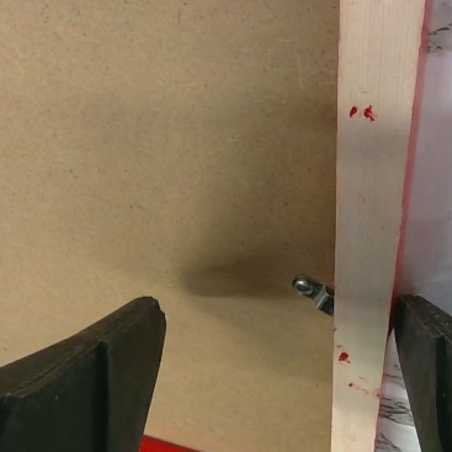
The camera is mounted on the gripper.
The image puts the small metal clip at a depth of 152 mm.
